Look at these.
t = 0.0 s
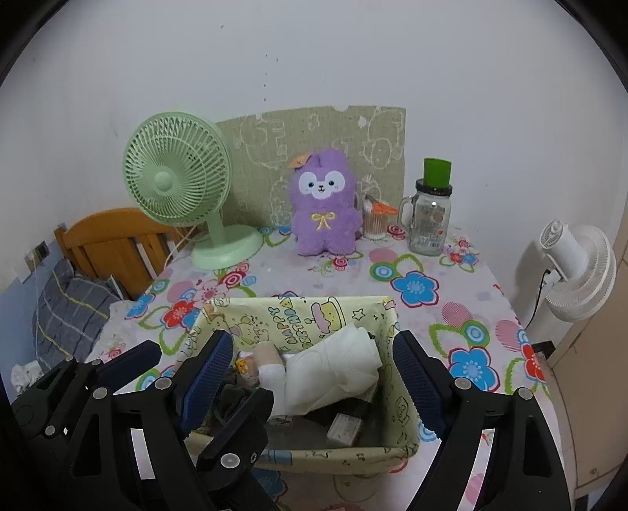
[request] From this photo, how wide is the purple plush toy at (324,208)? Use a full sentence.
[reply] Edge to edge, the purple plush toy at (324,208) spans 12.4 cm.
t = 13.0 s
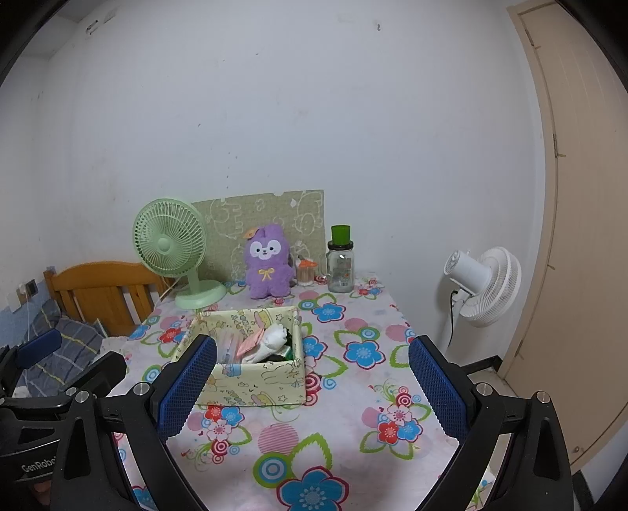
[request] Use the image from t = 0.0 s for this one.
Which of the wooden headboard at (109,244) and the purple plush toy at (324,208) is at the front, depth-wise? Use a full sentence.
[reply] Between the wooden headboard at (109,244) and the purple plush toy at (324,208), the one more in the foreground is the purple plush toy.
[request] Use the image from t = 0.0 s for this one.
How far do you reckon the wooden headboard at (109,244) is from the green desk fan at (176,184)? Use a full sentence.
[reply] A straight line from the wooden headboard at (109,244) to the green desk fan at (176,184) would be 65.6 cm long.
